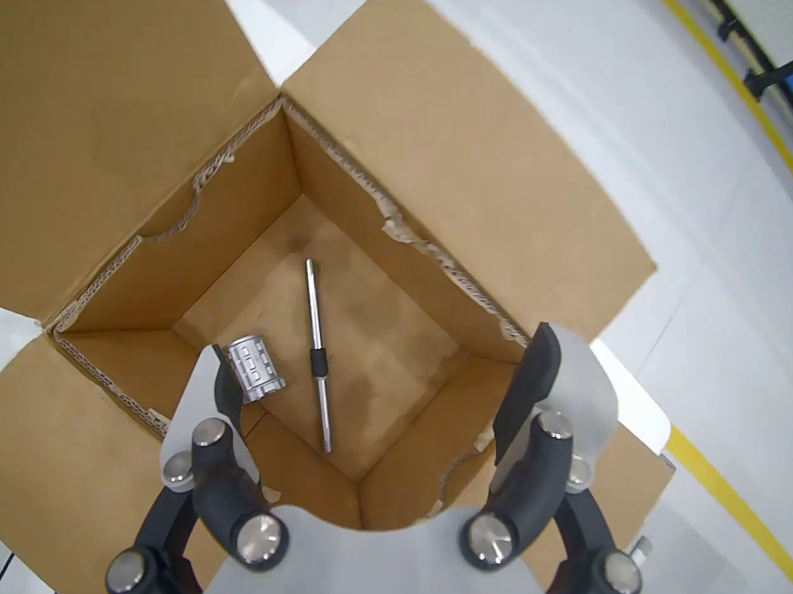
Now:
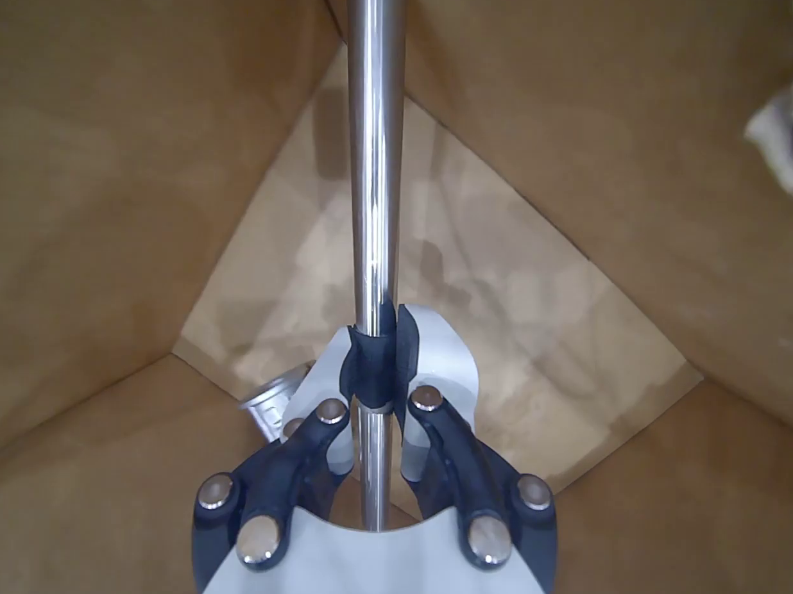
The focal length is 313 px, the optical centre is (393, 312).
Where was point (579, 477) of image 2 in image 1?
[416, 417]
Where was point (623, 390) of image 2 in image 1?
[433, 360]
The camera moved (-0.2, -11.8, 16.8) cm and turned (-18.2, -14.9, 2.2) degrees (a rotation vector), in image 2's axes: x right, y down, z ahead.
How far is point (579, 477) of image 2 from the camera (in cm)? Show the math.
In image 1: (416, 417)
Lens distortion: small
Corrected for the turn = (416, 417) rotated by (18.2, 14.9, -2.2) degrees = (501, 314)
Shift in y = 314 - 477 = -163 px
Pixels from centre = 314 - 312 = 2 px
Depth = (focal length * move down - pixels from centre * move ahead) / shift = (313 * (-11.8) - 2 * 16.8) / (-163) = (-3693.4 - 33.6) / (-163) = -3727 / (-163) = 22.9 cm
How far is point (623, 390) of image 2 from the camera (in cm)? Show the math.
In image 1: (433, 360)
Lens distortion: small
Corrected for the turn = (433, 360) rotated by (18.2, 14.9, -2.2) degrees = (522, 256)
Shift in y = 256 - 390 = -134 px
Pixels from centre = 256 - 312 = -56 px
Depth = (focal length * move down - pixels from centre * move ahead) / shift = (313 * (-11.8) - (-56) * 16.8) / (-134) = (-3693.4 - (-940.8)) / (-134) = -2752.6 / (-134) = 20.5 cm
